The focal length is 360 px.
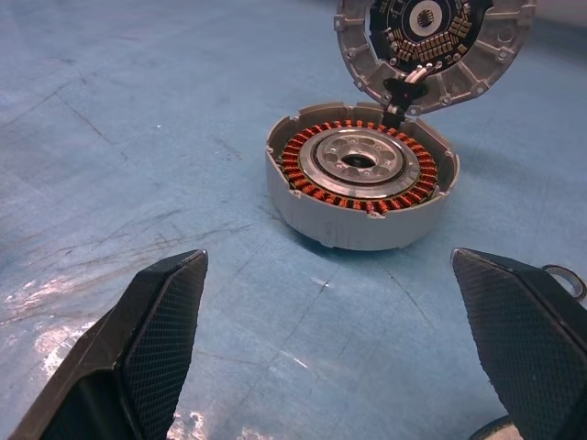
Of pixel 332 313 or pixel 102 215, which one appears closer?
pixel 332 313

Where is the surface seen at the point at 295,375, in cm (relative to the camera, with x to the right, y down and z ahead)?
(0.3, 6.3, 14.7)

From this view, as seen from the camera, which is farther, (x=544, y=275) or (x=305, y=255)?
(x=305, y=255)

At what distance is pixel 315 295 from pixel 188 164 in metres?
0.123

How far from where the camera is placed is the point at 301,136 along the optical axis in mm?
210

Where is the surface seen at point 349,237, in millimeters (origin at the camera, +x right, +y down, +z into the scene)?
(29, 8, 172)

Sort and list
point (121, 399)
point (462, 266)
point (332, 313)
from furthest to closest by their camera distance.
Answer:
point (332, 313) → point (462, 266) → point (121, 399)

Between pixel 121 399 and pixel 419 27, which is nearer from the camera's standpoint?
pixel 121 399

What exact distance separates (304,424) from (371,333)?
48 mm

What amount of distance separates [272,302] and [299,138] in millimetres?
95

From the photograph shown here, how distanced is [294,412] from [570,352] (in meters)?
0.102

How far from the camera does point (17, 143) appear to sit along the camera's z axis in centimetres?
24.8

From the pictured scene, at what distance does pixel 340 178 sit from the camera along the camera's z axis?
0.182 meters

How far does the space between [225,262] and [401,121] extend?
131 mm

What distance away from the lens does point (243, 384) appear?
0.144 meters

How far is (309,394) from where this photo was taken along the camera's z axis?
14.2 cm

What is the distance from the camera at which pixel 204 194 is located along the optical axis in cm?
21.6

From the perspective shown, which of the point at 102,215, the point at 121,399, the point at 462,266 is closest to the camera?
the point at 121,399

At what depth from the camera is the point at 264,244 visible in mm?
193

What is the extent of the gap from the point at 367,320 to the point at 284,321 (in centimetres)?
3.8

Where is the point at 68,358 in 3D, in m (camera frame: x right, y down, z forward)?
(-0.038, 0.024, 0.061)

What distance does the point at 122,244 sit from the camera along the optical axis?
190mm

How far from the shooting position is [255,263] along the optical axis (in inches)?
7.27
